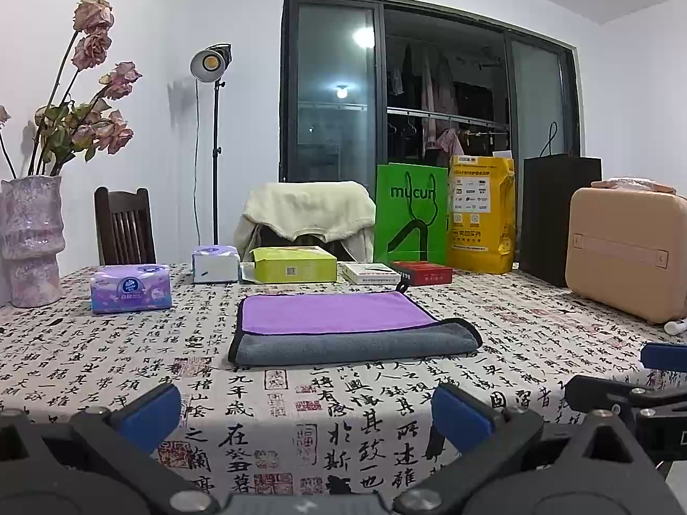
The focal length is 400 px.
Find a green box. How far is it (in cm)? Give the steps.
Location: (293, 264)
Edges: (254, 266), (336, 264)
Span in pixels = √((336 − 254)² + (266 − 264)²) = 82 px
Real span ≈ 17.1 cm
Distance from the camera = focal length × real span ÷ span in pixels = 400 × 17.1 ÷ 82 = 83.4 cm
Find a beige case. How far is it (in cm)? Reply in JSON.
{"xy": [637, 259], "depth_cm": 52.2}
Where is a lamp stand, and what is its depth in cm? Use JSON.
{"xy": [216, 149], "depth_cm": 197.2}
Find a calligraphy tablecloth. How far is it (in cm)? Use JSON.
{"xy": [98, 359], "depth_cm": 40.6}
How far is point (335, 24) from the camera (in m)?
2.163
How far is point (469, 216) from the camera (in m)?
0.950
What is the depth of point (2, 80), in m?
0.517
